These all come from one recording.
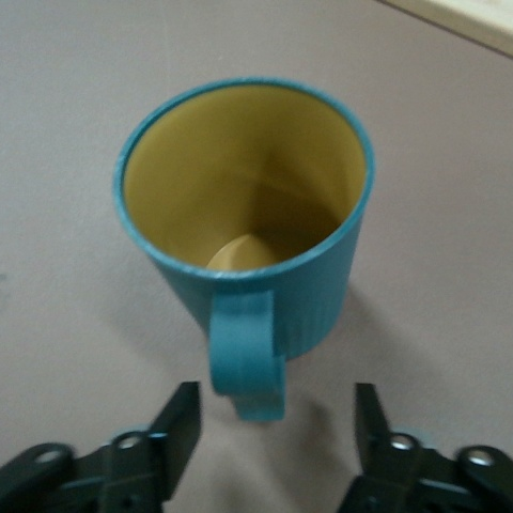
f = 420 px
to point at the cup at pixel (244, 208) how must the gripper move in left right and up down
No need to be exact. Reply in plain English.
For the TCP to aim directly at the cup at pixel (244, 208), the required in-plane correction is 1 in left and 3 in up.
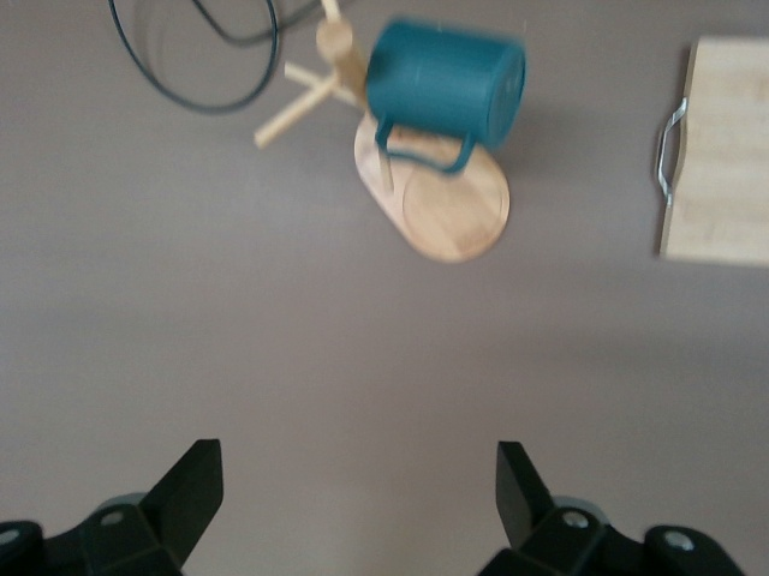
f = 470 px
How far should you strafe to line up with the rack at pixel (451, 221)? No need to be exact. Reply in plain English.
The left-right offset of the rack at pixel (451, 221) with respect to the end effector is 3 in right.
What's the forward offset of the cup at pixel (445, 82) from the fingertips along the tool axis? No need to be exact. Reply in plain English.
The gripper's remaining advance to be level with the cup at pixel (445, 82) is 7 in.
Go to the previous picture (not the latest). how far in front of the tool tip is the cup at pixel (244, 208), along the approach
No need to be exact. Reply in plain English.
Looking down the gripper's axis, the fingertips are behind the cup at pixel (244, 208) by 2 in.
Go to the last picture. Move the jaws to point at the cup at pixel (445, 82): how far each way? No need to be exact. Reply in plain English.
For the TCP to aim directly at the cup at pixel (445, 82), the required in-plane correction is 2 in right and 8 in up.
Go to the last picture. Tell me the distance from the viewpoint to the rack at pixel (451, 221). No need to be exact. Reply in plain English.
As far as I can tell, the rack at pixel (451, 221) is 23 in from the camera.
